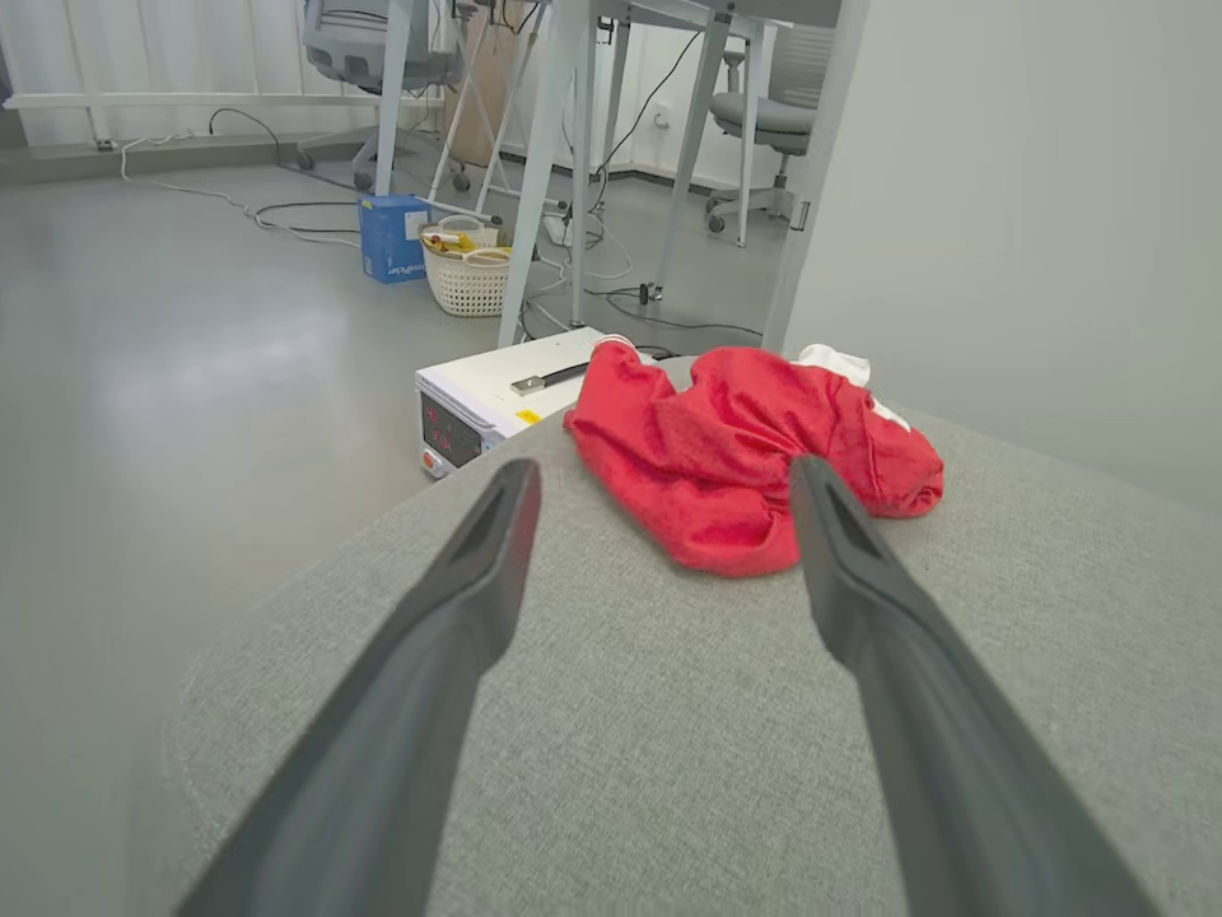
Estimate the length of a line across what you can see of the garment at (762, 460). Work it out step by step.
Actual size ~ 19.7 cm
Endpoints: (578, 452), (943, 469)
Size in the image = sqrt((943 - 578)**2 + (469 - 452)**2) = 365 px
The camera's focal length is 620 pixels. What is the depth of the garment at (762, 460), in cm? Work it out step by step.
Depth = focal length * actual size / size in the image = 620 * 19.7 / 365 = 33.5 cm
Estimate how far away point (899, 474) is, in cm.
31.2
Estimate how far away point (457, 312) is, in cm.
146.4
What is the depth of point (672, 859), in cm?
20.5
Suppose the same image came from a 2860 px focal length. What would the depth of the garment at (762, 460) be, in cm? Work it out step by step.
Depth = focal length * actual size / size in the image = 2860 * 19.7 / 365 = 154.4 cm
